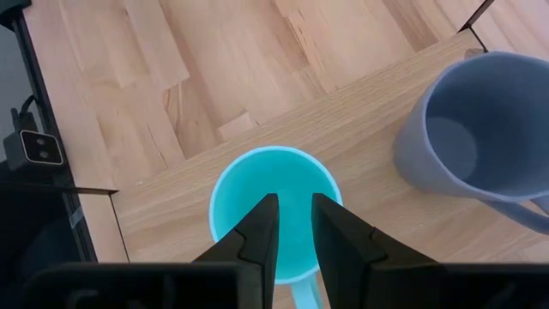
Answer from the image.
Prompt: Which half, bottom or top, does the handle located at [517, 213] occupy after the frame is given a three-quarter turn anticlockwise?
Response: bottom

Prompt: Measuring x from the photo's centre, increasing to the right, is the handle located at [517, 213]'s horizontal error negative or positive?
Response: positive

